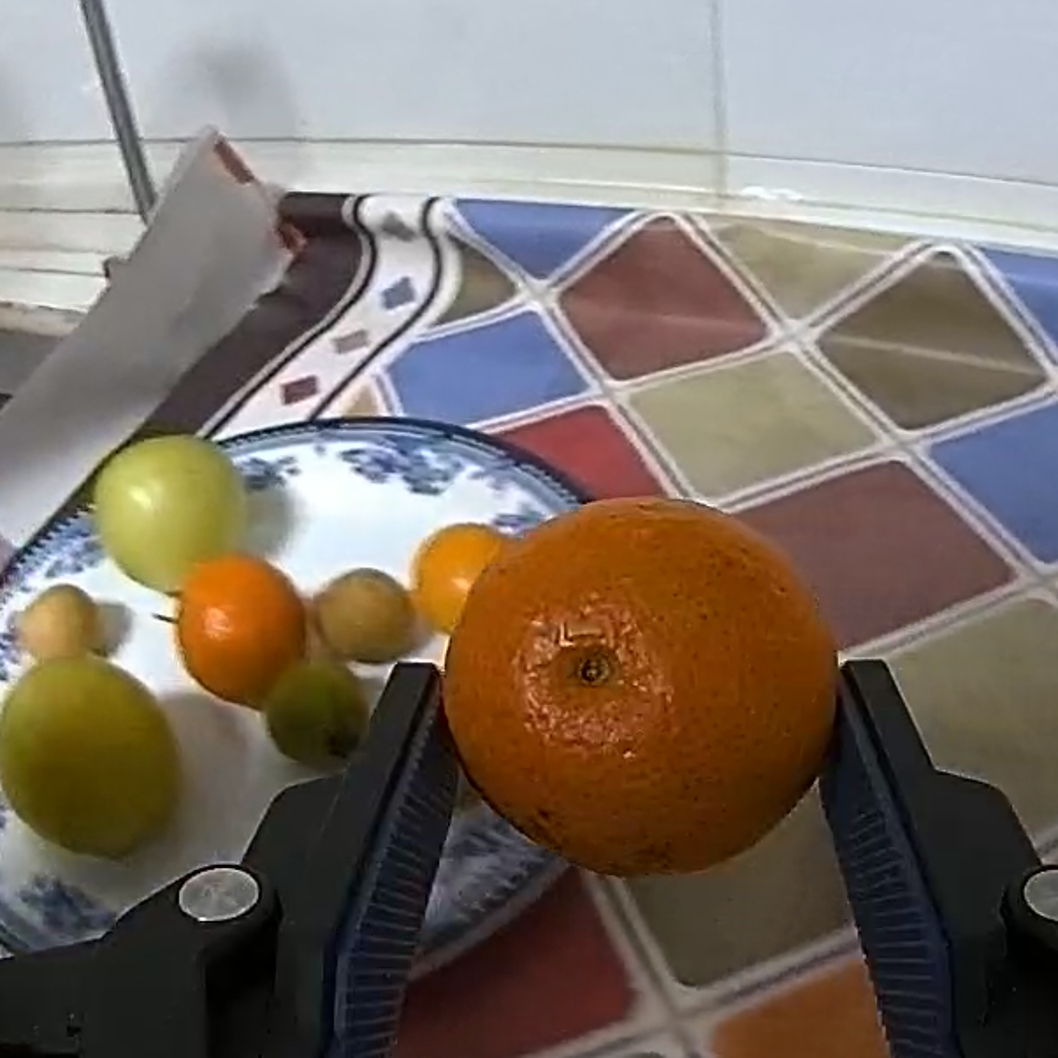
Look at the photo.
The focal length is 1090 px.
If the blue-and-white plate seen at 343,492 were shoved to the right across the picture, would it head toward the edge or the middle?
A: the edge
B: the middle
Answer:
B
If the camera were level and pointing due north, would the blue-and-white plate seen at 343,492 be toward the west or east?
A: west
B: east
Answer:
A
